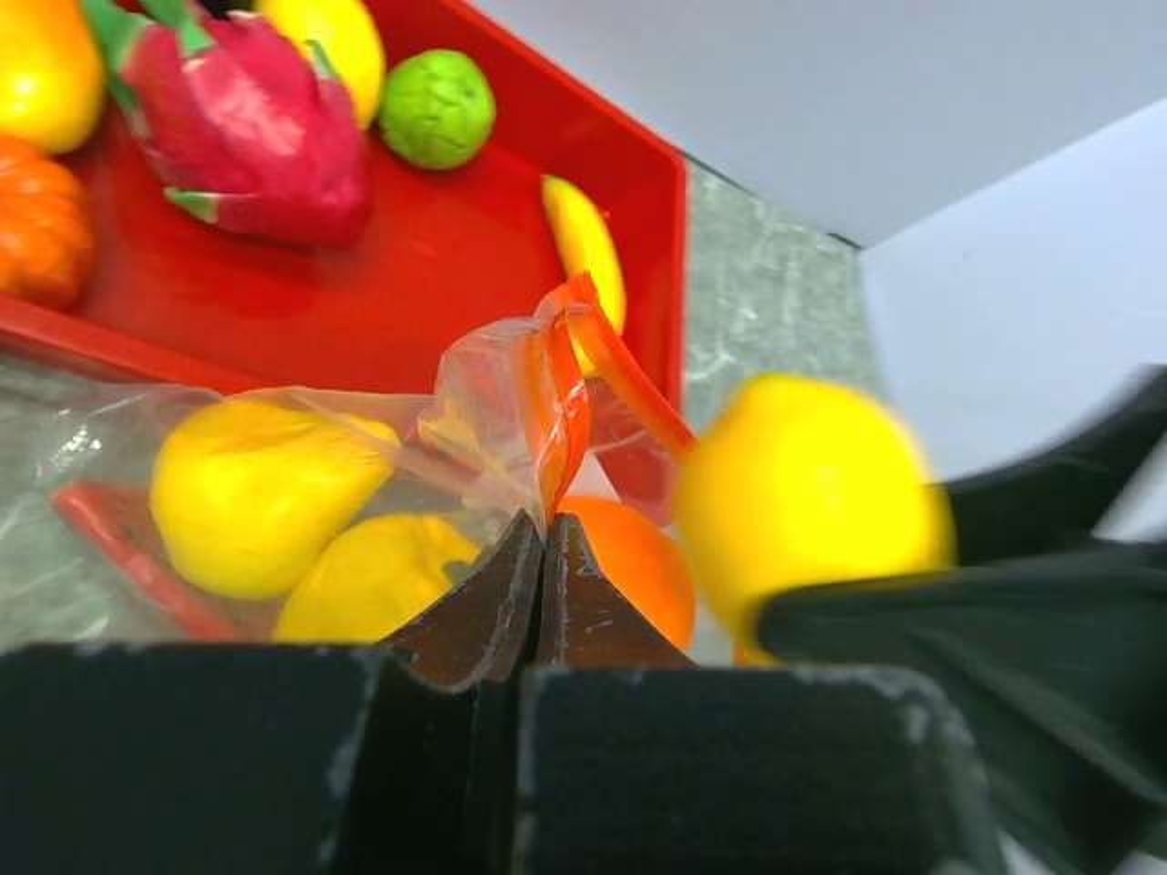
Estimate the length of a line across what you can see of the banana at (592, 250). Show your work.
True size ≈ 3.8 cm
Edges: (562, 260), (613, 244)
Apparent size = √((613 - 562)² + (260 - 244)²) = 53 px
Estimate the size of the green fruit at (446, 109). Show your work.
True size ≈ 6.9 cm
Edges: (380, 109), (495, 109)
Apparent size = 495 - 380 = 115 px
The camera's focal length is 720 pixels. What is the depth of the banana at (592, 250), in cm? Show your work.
Depth = focal length · true size / apparent size = 720 · 3.8 / 53 = 51.6 cm
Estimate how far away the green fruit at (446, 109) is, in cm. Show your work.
Depth = focal length · true size / apparent size = 720 · 6.9 / 115 = 43.2 cm
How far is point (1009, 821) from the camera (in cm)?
14.2
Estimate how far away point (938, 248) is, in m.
0.777
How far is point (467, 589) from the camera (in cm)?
9.9
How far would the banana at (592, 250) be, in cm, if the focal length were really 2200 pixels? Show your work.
Depth = focal length · true size / apparent size = 2200 · 3.8 / 53 = 157.7 cm
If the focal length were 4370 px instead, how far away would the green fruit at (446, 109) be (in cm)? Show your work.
Depth = focal length · true size / apparent size = 4370 · 6.9 / 115 = 262.2 cm
